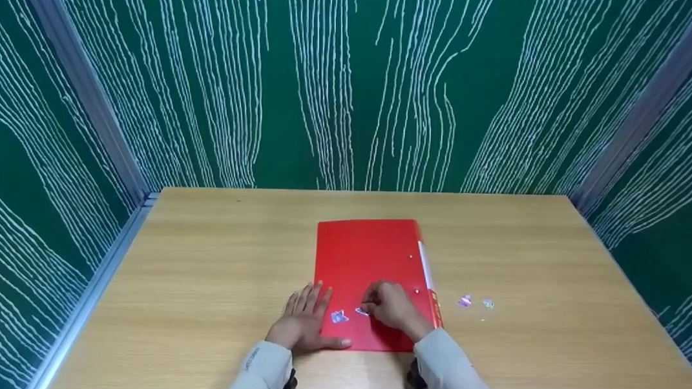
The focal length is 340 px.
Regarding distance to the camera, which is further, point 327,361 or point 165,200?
point 165,200

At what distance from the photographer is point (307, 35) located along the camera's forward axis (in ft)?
2.16

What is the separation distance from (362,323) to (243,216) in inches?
15.56

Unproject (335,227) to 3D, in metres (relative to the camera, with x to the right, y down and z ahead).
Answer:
(-0.025, 0.079, 0.825)

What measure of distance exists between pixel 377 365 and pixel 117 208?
2.436 ft

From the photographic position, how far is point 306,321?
577 millimetres

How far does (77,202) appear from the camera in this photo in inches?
27.38

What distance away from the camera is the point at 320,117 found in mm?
779

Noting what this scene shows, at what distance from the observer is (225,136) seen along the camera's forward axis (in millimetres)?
815

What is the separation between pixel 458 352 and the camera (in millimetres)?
489

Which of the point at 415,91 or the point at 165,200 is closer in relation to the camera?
the point at 415,91

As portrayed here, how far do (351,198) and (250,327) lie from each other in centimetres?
43.1

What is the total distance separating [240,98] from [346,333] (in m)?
0.54

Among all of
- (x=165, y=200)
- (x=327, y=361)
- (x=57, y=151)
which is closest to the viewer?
(x=327, y=361)

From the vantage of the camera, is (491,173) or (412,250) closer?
(412,250)

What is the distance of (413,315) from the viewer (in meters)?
0.57

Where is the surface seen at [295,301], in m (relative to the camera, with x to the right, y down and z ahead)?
(-0.101, 0.212, 0.660)

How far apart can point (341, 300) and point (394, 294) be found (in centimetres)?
12.3

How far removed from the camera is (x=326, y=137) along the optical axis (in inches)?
32.24

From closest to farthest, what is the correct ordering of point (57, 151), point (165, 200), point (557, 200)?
point (57, 151) → point (165, 200) → point (557, 200)

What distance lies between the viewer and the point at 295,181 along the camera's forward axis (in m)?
0.92

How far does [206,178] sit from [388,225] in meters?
0.50

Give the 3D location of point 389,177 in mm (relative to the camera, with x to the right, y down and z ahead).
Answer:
(115, -44, 916)
